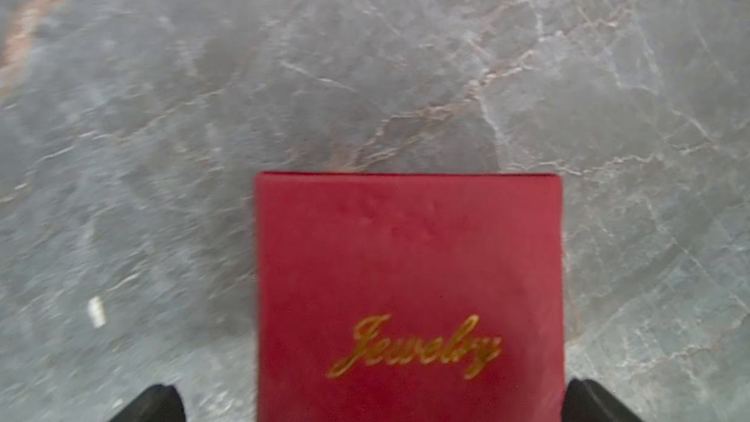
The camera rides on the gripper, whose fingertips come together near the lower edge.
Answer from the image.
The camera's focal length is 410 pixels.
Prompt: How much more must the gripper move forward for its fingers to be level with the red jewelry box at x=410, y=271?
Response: 0.028 m.

